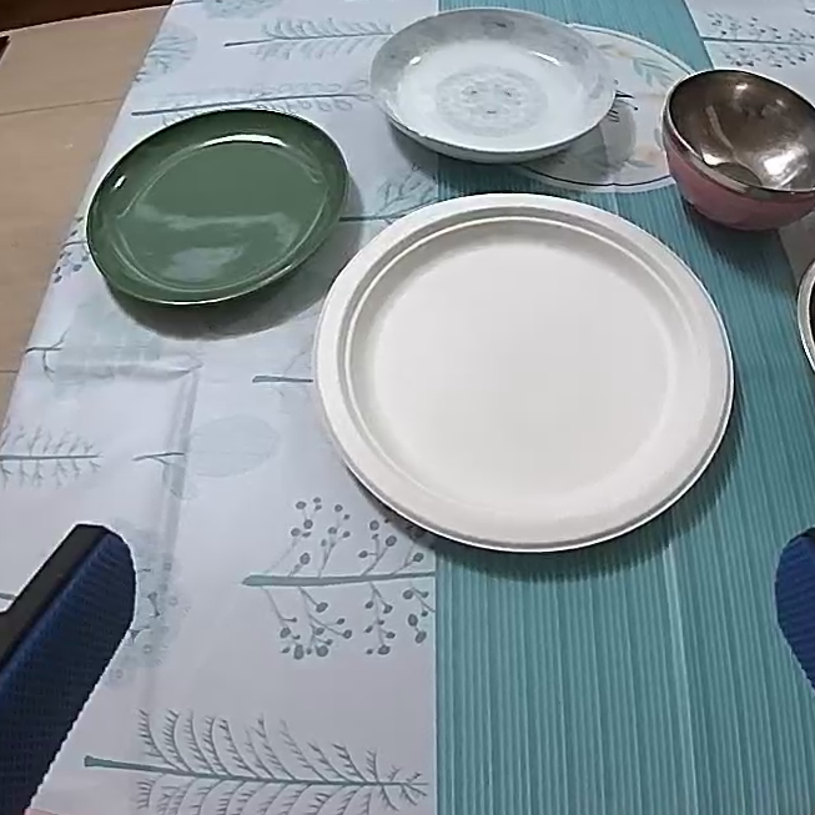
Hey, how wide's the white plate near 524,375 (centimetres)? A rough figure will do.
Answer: 22 centimetres.
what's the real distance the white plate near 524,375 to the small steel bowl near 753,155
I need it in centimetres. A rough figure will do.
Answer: 22 centimetres.
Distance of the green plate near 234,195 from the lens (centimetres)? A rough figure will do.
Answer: 49 centimetres.
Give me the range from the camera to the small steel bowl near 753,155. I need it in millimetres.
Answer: 477 millimetres.
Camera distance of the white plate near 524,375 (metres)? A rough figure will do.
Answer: 0.42 metres.
